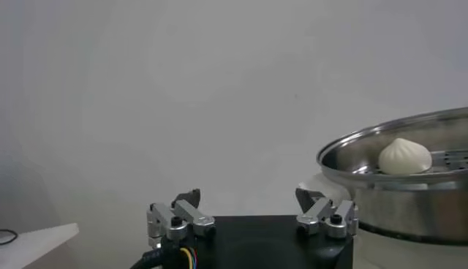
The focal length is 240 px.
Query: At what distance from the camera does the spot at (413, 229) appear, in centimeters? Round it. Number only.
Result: 25
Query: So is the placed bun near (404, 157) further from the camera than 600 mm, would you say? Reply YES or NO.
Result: NO.
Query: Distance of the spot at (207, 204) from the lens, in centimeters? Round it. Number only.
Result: 68
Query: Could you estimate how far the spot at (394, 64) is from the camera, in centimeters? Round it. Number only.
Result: 63
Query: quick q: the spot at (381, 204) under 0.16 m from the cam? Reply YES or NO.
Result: NO.
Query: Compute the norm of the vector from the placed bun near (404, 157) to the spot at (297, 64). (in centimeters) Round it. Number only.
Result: 35
